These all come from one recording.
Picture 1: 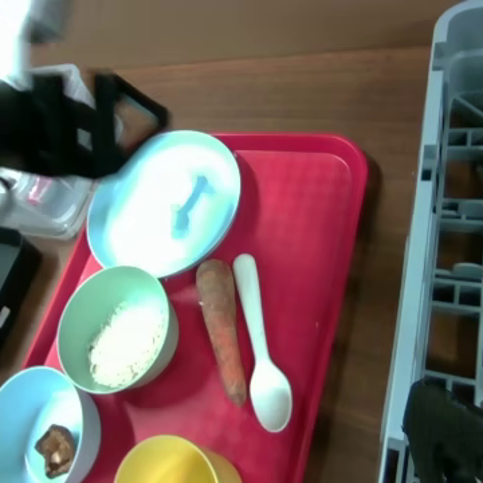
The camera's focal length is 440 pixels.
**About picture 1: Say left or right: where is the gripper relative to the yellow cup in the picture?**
right

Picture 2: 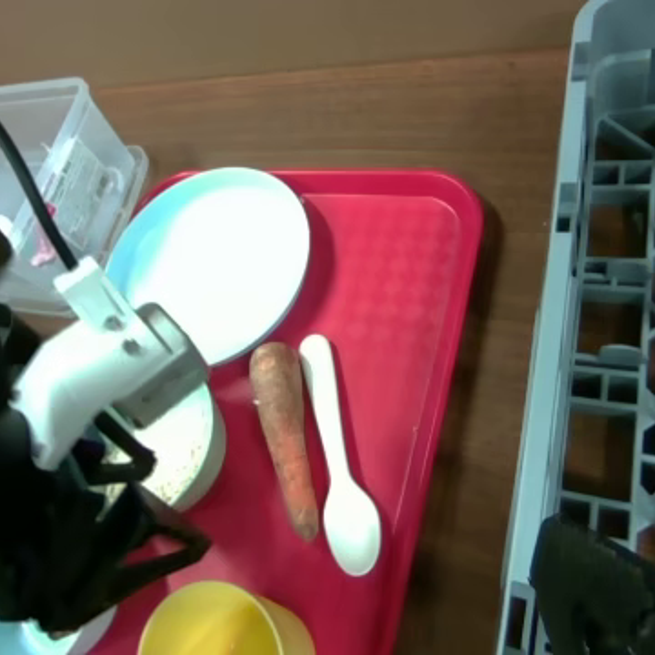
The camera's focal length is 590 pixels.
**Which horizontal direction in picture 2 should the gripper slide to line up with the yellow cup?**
left

